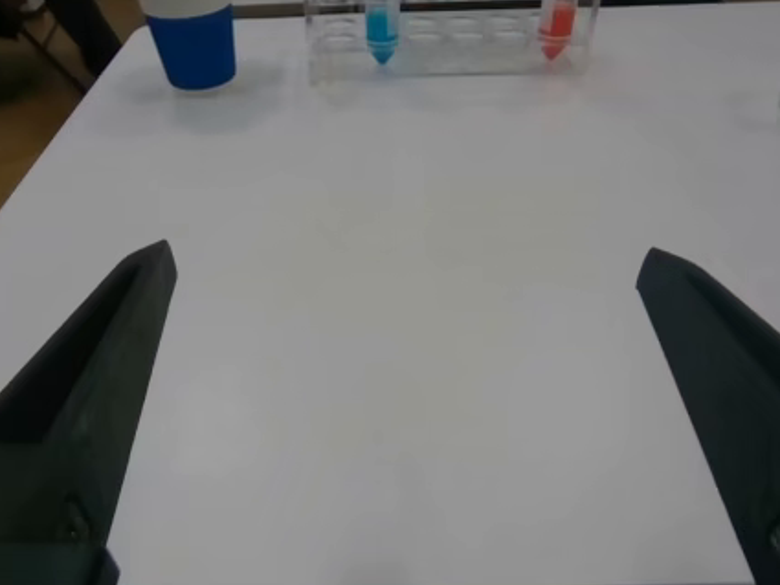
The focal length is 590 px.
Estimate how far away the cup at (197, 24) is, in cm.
45.1
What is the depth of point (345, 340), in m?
0.30
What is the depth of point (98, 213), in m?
0.38
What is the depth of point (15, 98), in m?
2.18
